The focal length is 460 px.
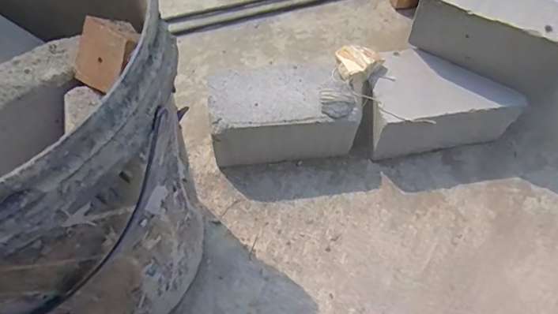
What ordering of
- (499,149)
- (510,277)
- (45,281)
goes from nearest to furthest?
(45,281)
(510,277)
(499,149)

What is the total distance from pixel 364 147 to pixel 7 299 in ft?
1.629

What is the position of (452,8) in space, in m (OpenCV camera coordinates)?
(0.218, -0.187, 0.572)

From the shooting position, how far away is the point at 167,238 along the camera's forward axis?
439 mm

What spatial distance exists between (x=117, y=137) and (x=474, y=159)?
56.7 centimetres

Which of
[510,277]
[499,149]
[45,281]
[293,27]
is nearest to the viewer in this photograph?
[45,281]

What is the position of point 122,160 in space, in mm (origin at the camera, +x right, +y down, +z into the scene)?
(-95, 2, 274)

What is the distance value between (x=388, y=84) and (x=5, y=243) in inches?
19.86

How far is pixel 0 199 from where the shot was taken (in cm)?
23.1

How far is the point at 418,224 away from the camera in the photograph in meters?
0.625

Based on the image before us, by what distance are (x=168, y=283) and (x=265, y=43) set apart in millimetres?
464

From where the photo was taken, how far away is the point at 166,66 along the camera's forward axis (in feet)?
0.989

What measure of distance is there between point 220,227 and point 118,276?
0.235 metres

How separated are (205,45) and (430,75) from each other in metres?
0.389

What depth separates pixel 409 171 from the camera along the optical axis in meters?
0.667

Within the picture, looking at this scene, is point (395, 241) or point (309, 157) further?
point (309, 157)

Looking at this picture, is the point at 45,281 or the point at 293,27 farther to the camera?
the point at 293,27

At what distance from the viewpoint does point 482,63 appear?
612 millimetres

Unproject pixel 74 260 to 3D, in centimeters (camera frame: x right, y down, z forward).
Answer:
(-14.6, 7.4, 32.5)

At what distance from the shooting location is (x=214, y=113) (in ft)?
1.946

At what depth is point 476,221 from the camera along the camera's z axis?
62.9cm

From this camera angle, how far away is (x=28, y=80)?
0.363 metres
